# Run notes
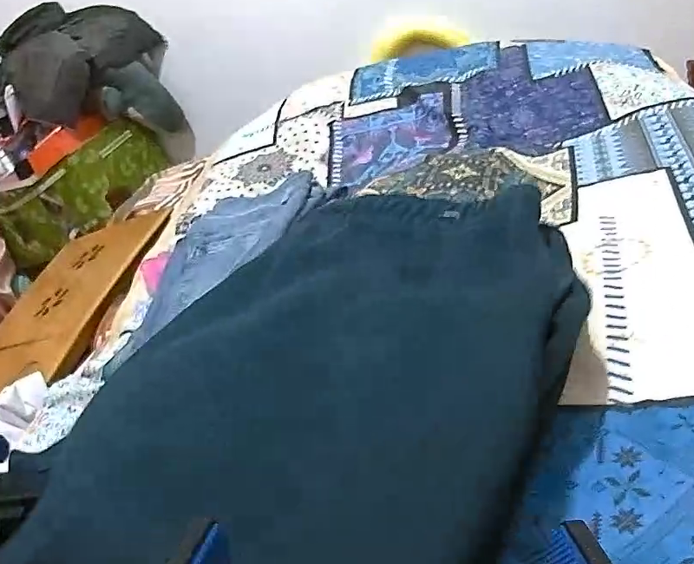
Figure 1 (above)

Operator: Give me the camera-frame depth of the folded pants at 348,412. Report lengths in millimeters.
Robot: about 173 mm
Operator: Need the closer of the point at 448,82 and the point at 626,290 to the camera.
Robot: the point at 626,290
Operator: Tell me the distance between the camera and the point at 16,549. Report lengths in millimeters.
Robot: about 166 mm
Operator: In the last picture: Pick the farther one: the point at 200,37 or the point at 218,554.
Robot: the point at 200,37
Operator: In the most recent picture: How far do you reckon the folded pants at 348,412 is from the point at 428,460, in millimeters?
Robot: about 34 mm
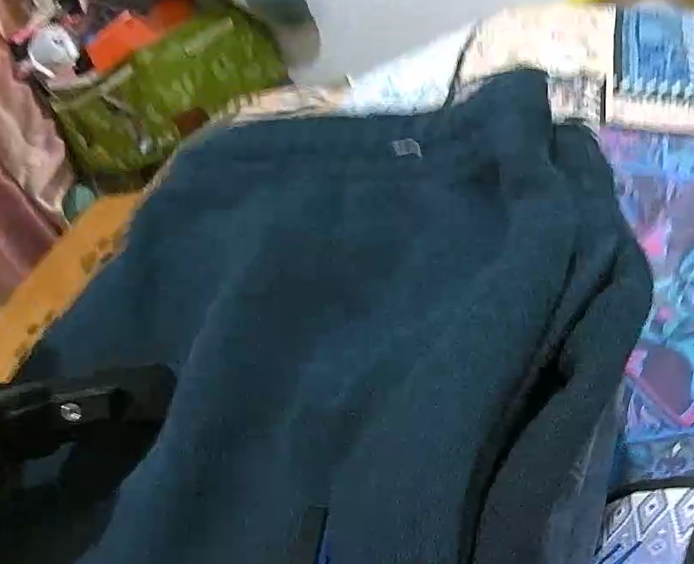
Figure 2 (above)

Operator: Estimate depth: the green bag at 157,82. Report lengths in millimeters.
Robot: about 1189 mm
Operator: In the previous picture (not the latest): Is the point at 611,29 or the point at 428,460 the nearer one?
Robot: the point at 428,460
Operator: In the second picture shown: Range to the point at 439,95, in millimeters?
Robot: about 437 mm
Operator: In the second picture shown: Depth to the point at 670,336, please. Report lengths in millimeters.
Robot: about 253 mm
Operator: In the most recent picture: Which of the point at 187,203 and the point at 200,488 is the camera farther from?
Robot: the point at 187,203
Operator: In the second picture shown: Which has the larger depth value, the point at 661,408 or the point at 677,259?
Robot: the point at 677,259
